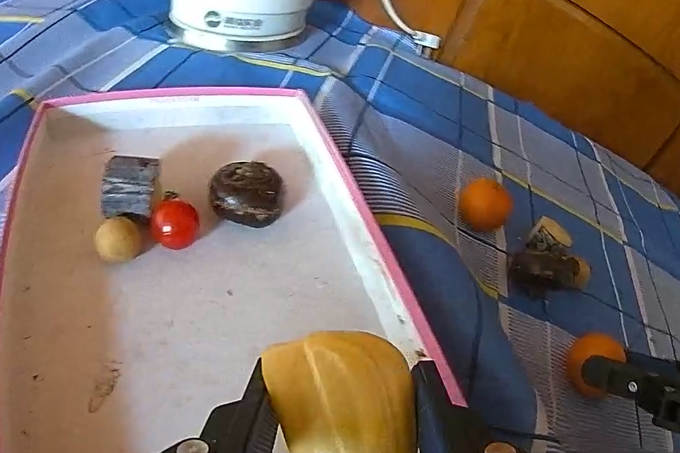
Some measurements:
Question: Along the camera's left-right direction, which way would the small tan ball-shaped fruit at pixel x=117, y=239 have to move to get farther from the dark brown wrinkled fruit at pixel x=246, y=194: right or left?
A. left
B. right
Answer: A

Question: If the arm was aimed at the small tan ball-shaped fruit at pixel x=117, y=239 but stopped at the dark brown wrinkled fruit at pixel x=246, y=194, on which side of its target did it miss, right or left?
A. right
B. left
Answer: A

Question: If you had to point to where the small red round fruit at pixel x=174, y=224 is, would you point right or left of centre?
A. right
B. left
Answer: B

